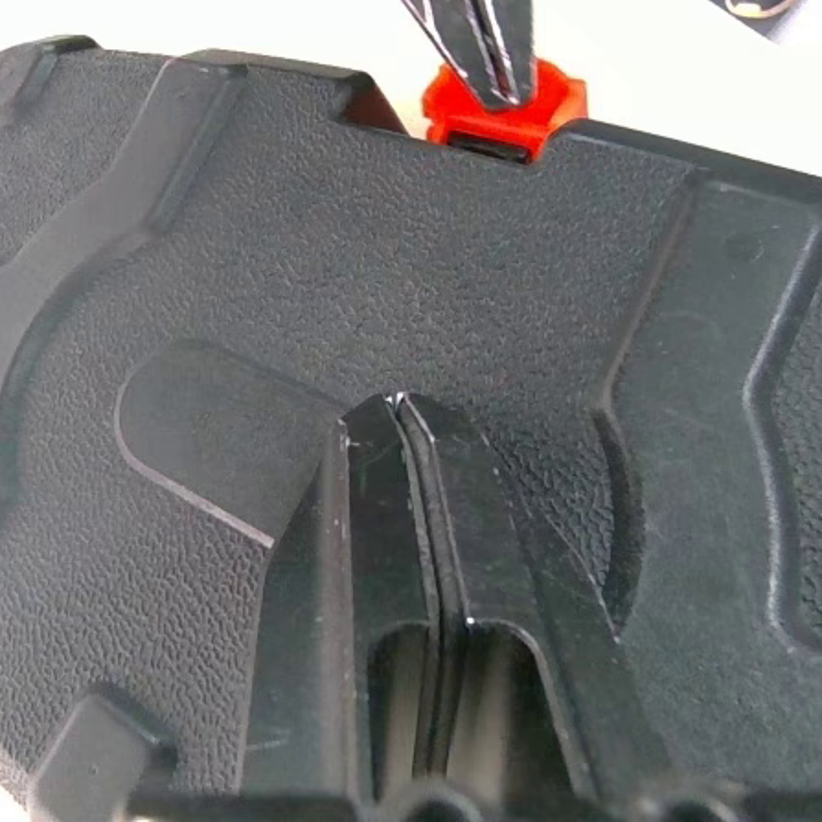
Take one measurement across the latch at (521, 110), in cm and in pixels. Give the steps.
Actual span ≈ 2.7 cm
Edges: (427, 118), (587, 106)
Span in pixels = √((587 − 427)² + (118 − 106)²) = 160 px
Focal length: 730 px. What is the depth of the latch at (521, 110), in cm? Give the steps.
Depth = focal length × actual span / span in pixels = 730 × 2.7 / 160 = 12.3 cm
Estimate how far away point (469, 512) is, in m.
0.073
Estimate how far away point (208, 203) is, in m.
0.136
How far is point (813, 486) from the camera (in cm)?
9.5
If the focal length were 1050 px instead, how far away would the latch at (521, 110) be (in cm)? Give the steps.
Depth = focal length × actual span / span in pixels = 1050 × 2.7 / 160 = 17.7 cm
